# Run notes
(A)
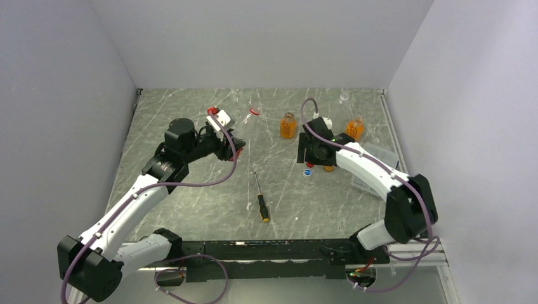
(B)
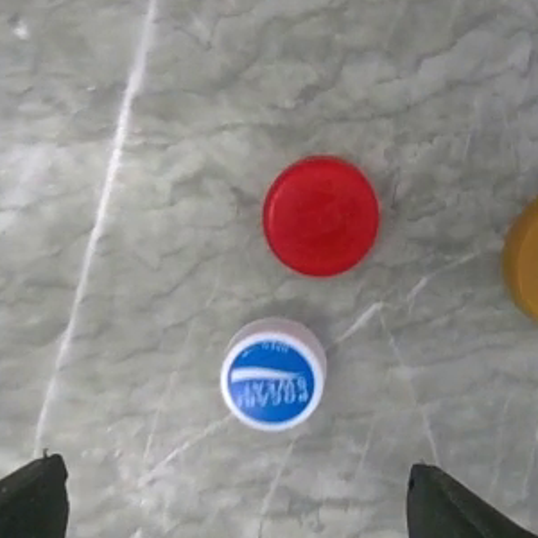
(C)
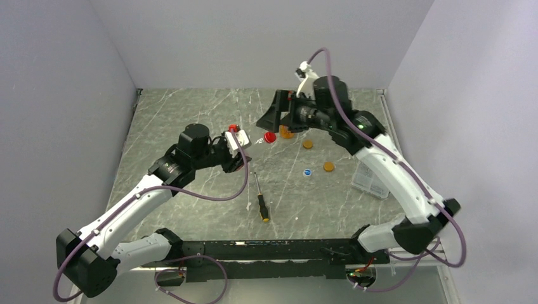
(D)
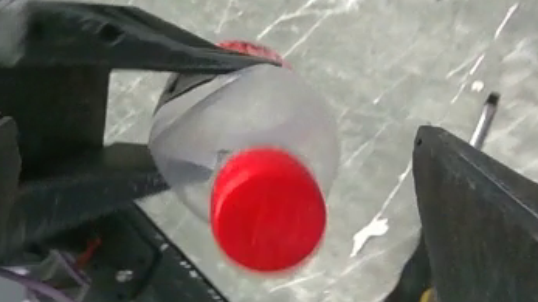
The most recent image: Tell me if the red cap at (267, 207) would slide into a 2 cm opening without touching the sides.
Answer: No
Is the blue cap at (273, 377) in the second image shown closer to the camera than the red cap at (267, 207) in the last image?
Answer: No
